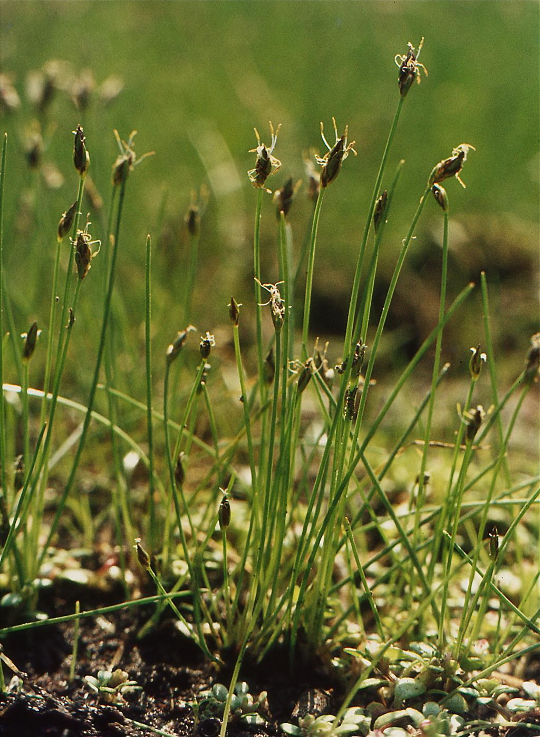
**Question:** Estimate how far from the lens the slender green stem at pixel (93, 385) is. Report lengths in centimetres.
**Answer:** 12.0

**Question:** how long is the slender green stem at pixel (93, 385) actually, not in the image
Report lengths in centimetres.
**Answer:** 4.3

